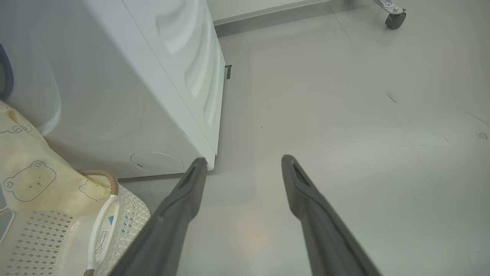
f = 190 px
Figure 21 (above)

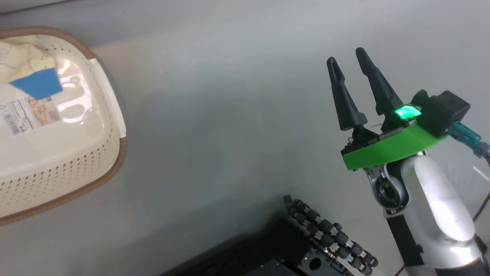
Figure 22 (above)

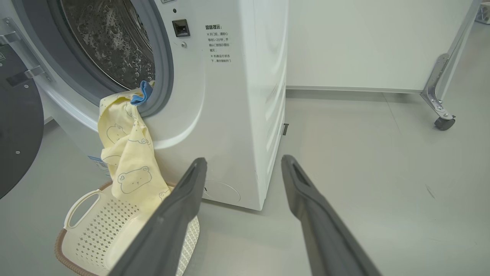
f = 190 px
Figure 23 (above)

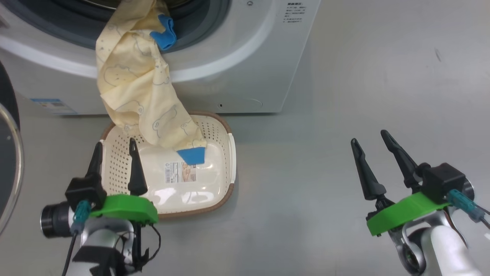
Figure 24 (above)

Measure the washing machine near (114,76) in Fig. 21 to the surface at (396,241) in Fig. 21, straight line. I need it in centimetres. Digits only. 48.7
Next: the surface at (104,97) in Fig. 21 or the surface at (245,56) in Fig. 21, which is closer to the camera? surface at (104,97) in Fig. 21
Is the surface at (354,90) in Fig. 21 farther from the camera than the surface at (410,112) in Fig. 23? No.
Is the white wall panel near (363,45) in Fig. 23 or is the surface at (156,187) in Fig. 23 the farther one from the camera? white wall panel near (363,45) in Fig. 23
